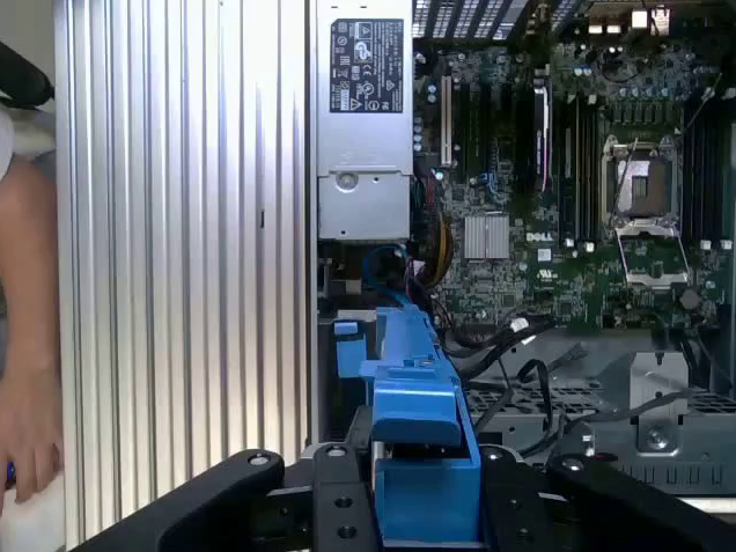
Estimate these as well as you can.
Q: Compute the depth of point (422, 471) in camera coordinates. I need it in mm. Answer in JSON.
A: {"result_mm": 104}
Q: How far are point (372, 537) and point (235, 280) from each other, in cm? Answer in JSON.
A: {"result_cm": 43.2}
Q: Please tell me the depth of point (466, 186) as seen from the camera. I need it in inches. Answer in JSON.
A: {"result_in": 17.9}
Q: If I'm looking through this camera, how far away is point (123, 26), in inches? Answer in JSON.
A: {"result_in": 18.9}
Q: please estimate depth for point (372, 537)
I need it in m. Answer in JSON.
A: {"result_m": 0.078}
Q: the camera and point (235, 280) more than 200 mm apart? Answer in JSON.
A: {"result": true}
